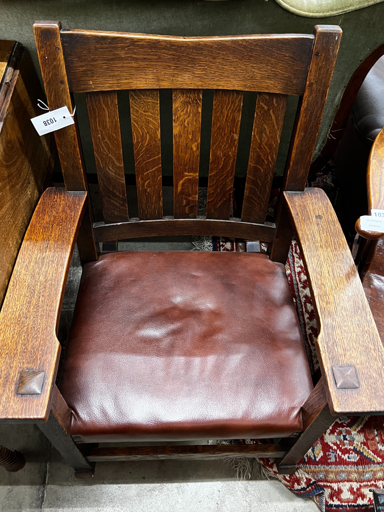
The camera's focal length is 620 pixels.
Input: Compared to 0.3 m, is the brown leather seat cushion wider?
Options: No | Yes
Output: Yes
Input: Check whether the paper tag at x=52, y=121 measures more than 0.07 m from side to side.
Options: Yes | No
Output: No
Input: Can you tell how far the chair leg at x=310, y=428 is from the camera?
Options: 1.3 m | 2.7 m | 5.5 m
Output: 1.3 m
